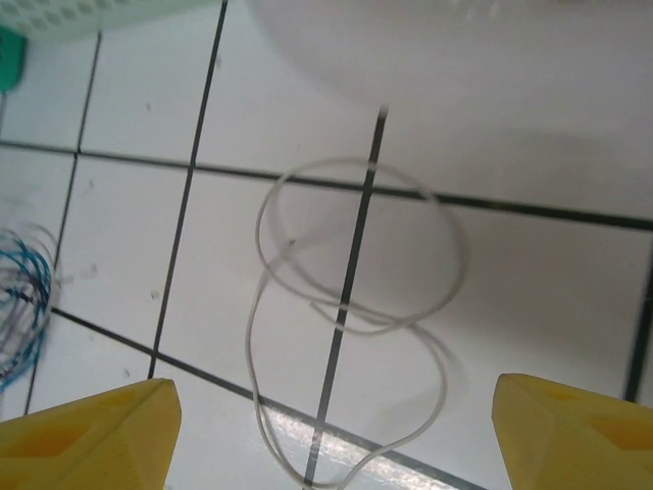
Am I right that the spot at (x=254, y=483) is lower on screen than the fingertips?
Yes.
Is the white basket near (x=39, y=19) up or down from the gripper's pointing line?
You'd move up.
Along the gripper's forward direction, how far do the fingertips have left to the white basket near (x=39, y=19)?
That'd be 20.5 cm.
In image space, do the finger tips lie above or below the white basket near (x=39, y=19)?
In the image, the finger tips are below the white basket near (x=39, y=19).
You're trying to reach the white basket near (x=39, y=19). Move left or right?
left
